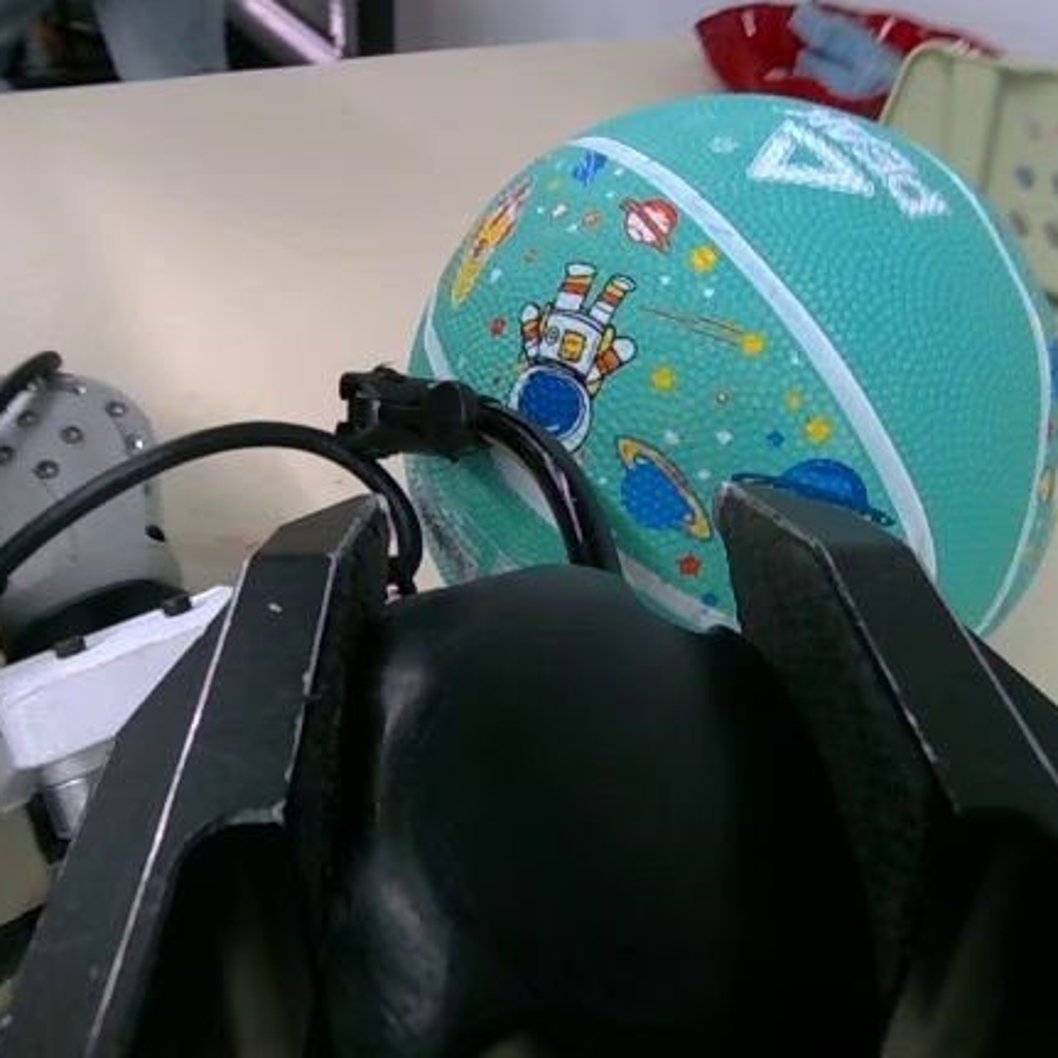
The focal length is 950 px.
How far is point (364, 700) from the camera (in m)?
0.074
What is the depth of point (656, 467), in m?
0.188
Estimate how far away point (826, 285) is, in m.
0.183
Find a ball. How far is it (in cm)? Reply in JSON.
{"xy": [749, 290], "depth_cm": 18.4}
